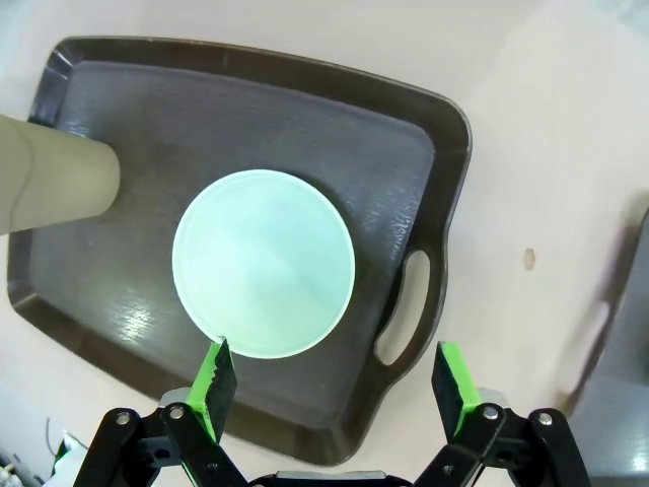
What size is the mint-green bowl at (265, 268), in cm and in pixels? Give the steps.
True size ≈ 11.4 cm
Edges: (263, 170), (263, 357)
Apparent size = 357 − 170 = 187 px
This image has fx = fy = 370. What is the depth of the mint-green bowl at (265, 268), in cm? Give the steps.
Depth = focal length × true size ÷ apparent size = 370 × 11.4 ÷ 187 = 22.6 cm
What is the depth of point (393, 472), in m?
0.28
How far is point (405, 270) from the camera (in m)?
0.26
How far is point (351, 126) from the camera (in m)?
0.25
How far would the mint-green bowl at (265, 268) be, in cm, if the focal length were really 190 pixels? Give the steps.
Depth = focal length × true size ÷ apparent size = 190 × 11.4 ÷ 187 = 11.6 cm
